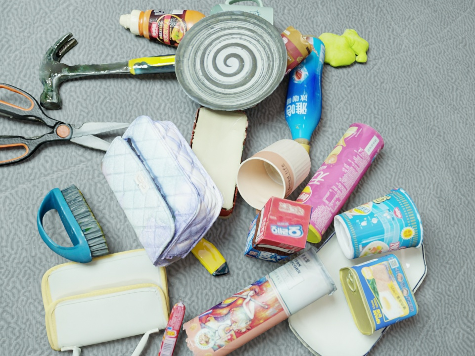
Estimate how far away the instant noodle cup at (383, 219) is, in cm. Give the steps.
Edge pixels: (336, 234), (419, 214)
Actual size across the line of sight ≈ 13.2 cm
Size in the image = √((419 - 336)² + (234 - 214)²) = 85 px
Focal length ≈ 450 px
Distance from the camera = focal length × actual size / size in the image = 450 × 13.2 / 85 = 69.9 cm
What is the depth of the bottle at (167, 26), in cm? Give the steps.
Edge pixels: (119, 17), (203, 17)
Actual size across the line of sight ≈ 14.4 cm
Size in the image = 203 - 119 = 84 px
Distance from the camera = focal length × actual size / size in the image = 450 × 14.4 / 84 = 77.1 cm
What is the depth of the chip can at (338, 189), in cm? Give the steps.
Edge pixels: (379, 134), (307, 241)
Actual size across the line of sight ≈ 21.4 cm
Size in the image = √((379 - 307)² + (241 - 134)²) = 129 px
Distance from the camera = focal length × actual size / size in the image = 450 × 21.4 / 129 = 74.7 cm
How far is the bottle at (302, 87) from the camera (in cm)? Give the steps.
Edge pixels: (311, 36), (300, 144)
Actual size across the line of sight ≈ 18.8 cm
Size in the image = √((311 - 300)² + (144 - 36)²) = 109 px
Distance from the camera = focal length × actual size / size in the image = 450 × 18.8 / 109 = 77.6 cm
